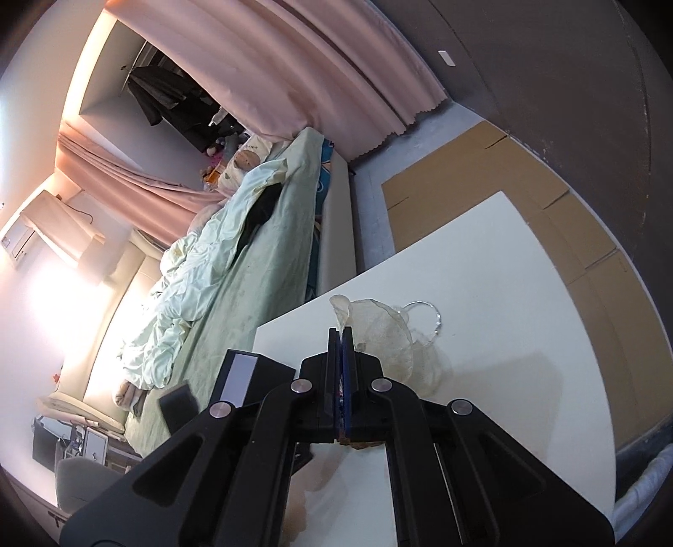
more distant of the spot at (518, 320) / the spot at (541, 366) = The spot at (518, 320)
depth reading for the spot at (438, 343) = 21 cm
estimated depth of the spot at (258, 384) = 28 cm
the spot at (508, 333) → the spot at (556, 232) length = 65 cm
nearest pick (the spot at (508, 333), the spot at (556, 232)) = The spot at (508, 333)
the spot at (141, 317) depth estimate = 124 cm
